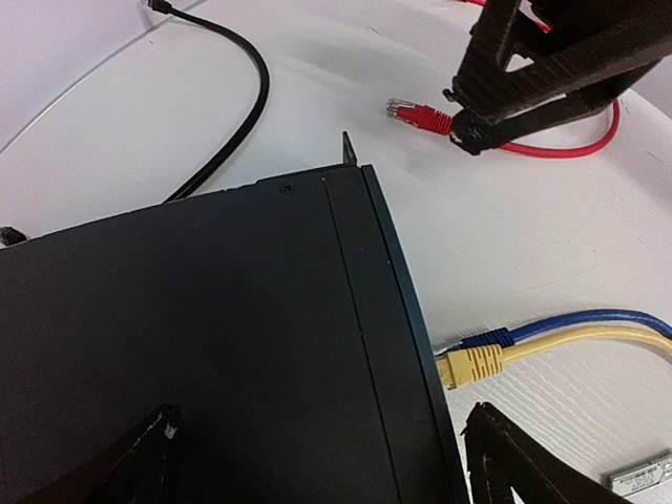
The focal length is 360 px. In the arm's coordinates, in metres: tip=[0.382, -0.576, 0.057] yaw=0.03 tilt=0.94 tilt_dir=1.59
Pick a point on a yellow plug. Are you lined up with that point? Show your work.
Yellow plug: pixel (473, 365)
Spot straight below the gripper: (324, 431)
Offset right in the picture ≈ 0.052 m
Offset up in the picture ≈ 0.019 m
Picture right, in the arm's axes = (cos(yaw), sin(yaw)) = (cos(0.03), sin(0.03)) = (1.000, 0.030)
Picture up, in the arm's axes = (-sin(yaw), cos(yaw)) = (-0.030, 1.000)
Move = offset right × picture right + offset up × picture up = 0.052 × (1.000, 0.030) + 0.019 × (-0.030, 1.000) = (0.051, 0.021) m
Target = tip + move = (0.382, -0.576) + (0.051, 0.021) = (0.433, -0.555) m
Distance to move = √(0.051² + 0.021²) = 0.055 m
Lined up (within 0.02 m)? 0.055 ≥ 0.02, so no
